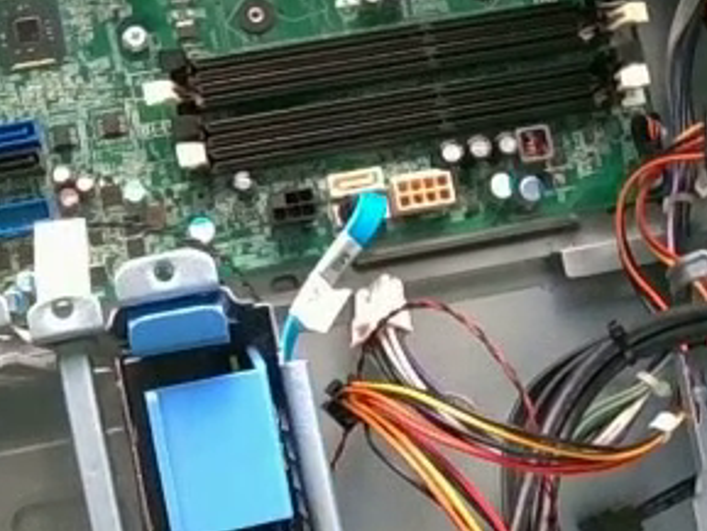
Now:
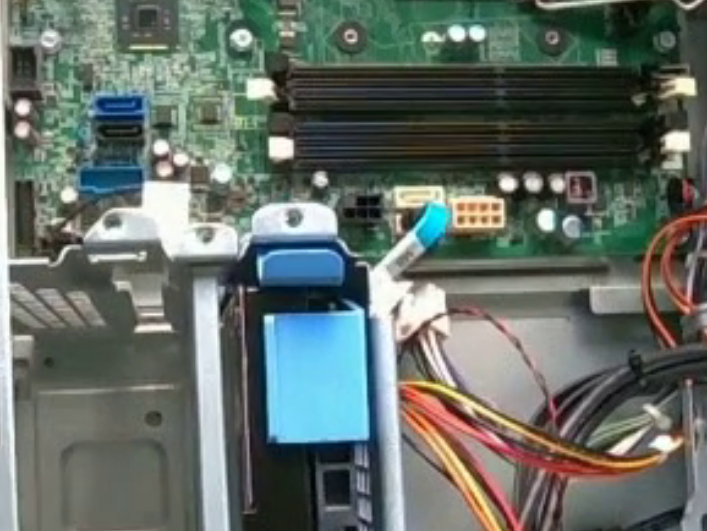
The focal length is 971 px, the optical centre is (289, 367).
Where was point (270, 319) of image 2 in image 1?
[152, 396]
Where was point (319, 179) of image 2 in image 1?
[241, 181]
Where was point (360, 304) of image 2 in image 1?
[265, 357]
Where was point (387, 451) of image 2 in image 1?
[322, 519]
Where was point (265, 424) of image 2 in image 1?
[166, 520]
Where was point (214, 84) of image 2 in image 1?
[112, 92]
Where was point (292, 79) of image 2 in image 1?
[195, 74]
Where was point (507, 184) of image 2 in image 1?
[451, 153]
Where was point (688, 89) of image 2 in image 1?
[639, 14]
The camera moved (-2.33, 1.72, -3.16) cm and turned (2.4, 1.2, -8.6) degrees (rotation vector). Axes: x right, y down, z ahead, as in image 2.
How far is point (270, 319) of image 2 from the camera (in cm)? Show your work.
Match in image 1: (152, 396)
Lens distortion: small
With the camera's turn undone = (152, 396) rotated by (-2.4, -1.2, 8.6) degrees = (125, 414)
Disparity in x = 125 − 270 = -145 px
Pixels from centre = 125 − 289 = -164 px
Depth = (focal length × move right − pixels from centre × move ahead) ÷ disparity = (971 × (-2.33) − (-164) × (-3.16)) ÷ (-145) = (-2262.43 − 518.24) ÷ (-145) = -2780.67 ÷ (-145) = 19.2 cm
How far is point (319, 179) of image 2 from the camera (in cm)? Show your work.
Match in image 1: (241, 181)
Lens distortion: small
With the camera's turn undone = (241, 181) rotated by (-2.4, -1.2, 8.6) degrees = (246, 216)
Disparity in x = 246 − 319 = -73 px
Pixels from centre = 246 − 289 = -43 px
Depth = (focal length × move right − pixels from centre × move ahead) ÷ disparity = (971 × (-2.33) − (-43) × (-3.16)) ÷ (-73) = (-2262.43 − 135.88) ÷ (-73) = -2398.31 ÷ (-73) = 32.9 cm
